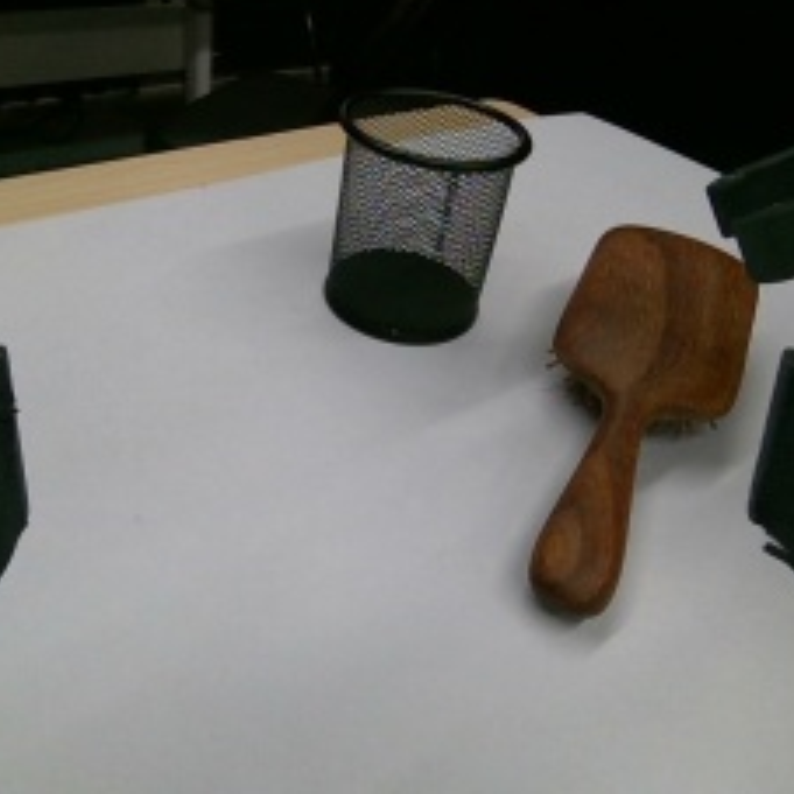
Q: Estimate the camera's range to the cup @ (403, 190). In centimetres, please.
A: 33 centimetres.
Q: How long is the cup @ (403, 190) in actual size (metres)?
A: 0.13 metres.
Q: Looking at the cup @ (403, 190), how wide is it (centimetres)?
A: 8 centimetres.
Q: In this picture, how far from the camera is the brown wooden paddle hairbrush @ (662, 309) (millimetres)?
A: 349 millimetres.
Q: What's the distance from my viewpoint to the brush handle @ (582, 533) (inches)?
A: 10 inches.
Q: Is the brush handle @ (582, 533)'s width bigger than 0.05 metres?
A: No.
